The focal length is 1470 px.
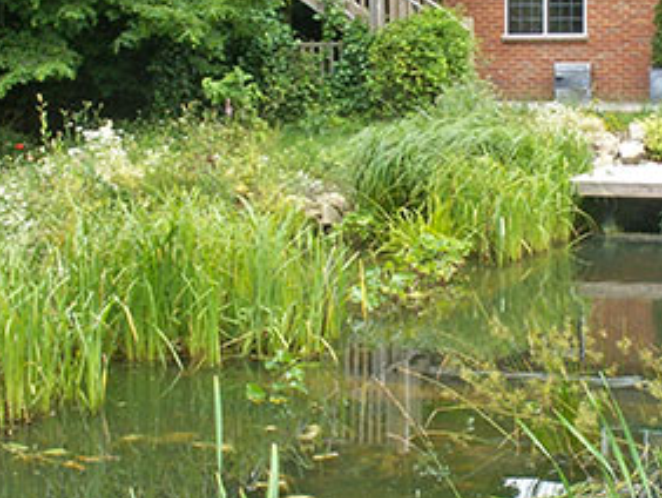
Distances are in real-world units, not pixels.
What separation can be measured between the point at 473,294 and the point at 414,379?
8.10ft

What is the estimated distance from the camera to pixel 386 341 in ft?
28.6

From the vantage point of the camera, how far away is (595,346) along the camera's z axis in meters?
8.41

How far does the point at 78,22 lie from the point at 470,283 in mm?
7868

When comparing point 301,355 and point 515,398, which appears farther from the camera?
point 301,355

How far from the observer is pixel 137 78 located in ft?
65.2

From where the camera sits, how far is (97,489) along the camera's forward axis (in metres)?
6.05

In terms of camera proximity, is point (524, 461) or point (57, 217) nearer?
point (524, 461)

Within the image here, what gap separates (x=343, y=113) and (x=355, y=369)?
11.2m

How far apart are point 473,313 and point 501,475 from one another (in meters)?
3.63

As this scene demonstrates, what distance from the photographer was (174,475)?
6.23 metres

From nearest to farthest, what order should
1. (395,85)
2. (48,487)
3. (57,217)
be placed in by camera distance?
(48,487) < (57,217) < (395,85)

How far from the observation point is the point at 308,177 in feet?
40.9

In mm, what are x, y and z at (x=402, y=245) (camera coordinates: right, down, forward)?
(541, -27, 11125)

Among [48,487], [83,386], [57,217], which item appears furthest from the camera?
[57,217]

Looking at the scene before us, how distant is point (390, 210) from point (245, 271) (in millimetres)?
3792

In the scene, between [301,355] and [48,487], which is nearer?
[48,487]

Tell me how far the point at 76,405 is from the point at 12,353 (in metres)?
0.51

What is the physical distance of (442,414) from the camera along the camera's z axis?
6981mm

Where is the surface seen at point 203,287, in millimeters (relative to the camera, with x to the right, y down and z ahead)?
(-684, 208, 8010)

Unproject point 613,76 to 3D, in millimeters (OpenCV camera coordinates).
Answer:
(4521, -2762, 23314)

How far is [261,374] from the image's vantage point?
794 cm

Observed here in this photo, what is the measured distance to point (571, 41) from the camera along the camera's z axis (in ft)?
76.7
